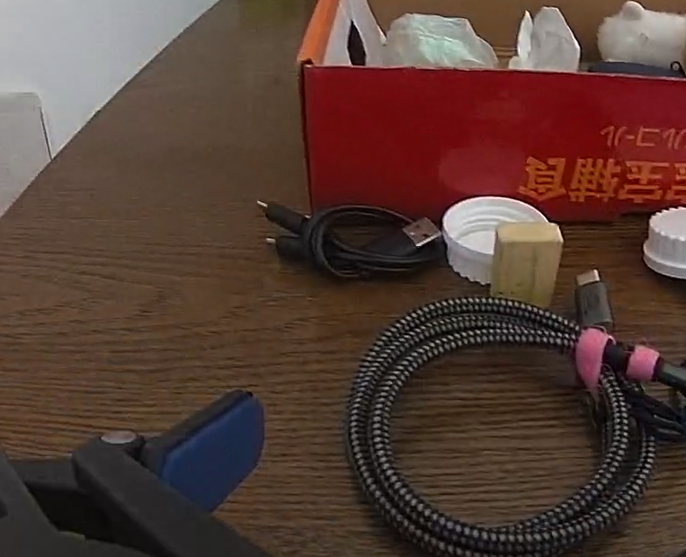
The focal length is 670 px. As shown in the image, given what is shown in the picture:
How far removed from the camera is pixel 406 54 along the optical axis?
1.058 ft

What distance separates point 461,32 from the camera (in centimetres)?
31.8

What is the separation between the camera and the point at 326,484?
18.6 cm

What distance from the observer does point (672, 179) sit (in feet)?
0.844

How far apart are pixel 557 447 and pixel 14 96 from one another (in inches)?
37.38

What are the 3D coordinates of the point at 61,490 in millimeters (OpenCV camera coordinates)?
(-44, 32, 93)

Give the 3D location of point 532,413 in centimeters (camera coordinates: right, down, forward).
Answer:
(5.8, 4.3, 20.0)

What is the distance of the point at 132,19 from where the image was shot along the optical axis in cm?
80.2

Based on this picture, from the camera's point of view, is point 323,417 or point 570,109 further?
point 570,109

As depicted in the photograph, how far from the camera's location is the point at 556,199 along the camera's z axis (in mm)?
268

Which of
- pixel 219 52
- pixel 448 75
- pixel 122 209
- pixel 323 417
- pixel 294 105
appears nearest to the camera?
pixel 323 417

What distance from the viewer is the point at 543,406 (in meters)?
0.202

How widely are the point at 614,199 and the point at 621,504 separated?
5.88 inches

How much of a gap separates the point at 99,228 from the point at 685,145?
262 millimetres

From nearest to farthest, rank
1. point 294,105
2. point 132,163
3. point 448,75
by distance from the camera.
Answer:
point 448,75 → point 132,163 → point 294,105

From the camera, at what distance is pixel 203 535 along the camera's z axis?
0.247 ft

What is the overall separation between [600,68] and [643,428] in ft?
0.844

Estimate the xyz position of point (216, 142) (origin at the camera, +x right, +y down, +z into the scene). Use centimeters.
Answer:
(-7.2, -7.4, 36.4)

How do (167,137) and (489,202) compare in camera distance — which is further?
(167,137)

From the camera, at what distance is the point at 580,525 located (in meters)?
0.154

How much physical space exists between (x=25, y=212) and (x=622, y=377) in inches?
11.15

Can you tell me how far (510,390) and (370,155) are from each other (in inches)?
4.26
